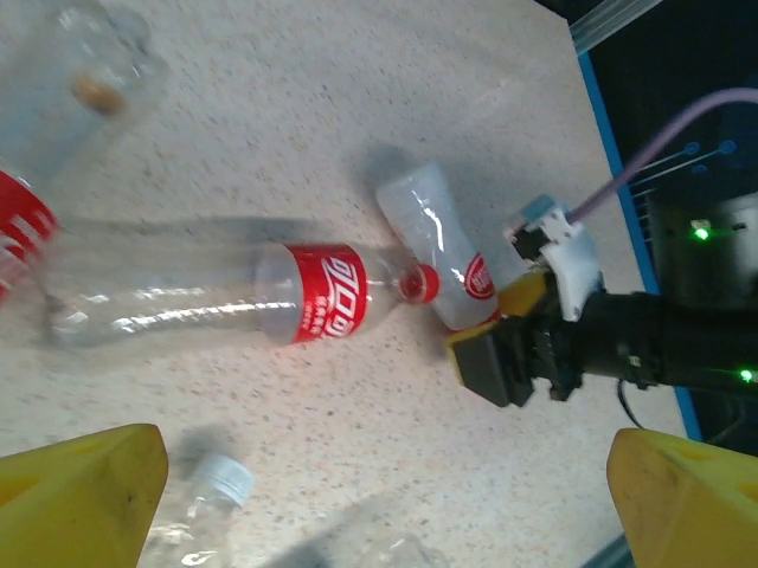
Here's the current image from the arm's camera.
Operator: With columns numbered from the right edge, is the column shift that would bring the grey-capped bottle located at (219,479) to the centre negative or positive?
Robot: negative
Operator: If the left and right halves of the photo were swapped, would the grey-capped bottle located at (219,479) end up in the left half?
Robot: no
